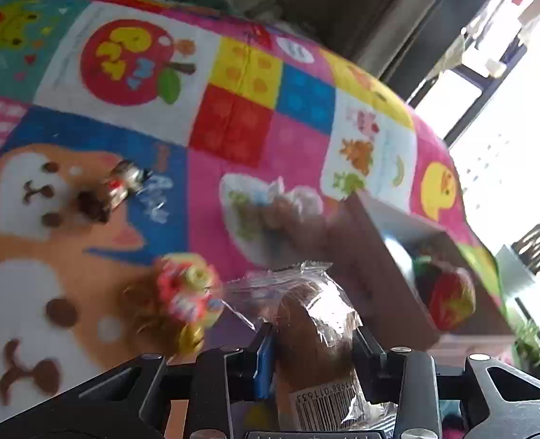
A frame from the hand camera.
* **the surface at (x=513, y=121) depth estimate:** 218.8 cm
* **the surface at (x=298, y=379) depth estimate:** 11.6 cm
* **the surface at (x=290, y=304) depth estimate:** 13.2 cm
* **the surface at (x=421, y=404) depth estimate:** 6.7 cm
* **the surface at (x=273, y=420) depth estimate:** 20.4 cm
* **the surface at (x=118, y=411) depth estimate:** 6.4 cm
